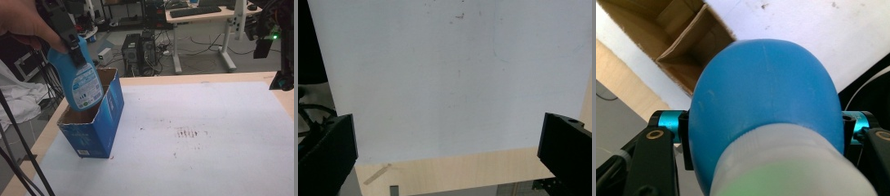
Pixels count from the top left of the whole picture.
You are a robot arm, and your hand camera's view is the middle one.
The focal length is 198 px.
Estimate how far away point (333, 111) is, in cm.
99.7
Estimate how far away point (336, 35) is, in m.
0.332
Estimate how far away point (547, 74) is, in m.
0.394
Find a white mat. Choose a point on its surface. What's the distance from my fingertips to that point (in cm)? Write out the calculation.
Where the fingertips would meet: at (441, 120), depth ≈ 11.2 cm
White mat: at (451, 72), depth ≈ 37.6 cm
Ahead = object depth - fingertip depth = 37.6 - 11.2 = 26.4 cm
Right of the fingertips ≈ 4.1 cm
Down from the fingertips ≈ -7.6 cm
Total distance = √(ahead² + right² + down²) = √(26.4² + 4.1² + (-7.6)²) = 27.8 cm
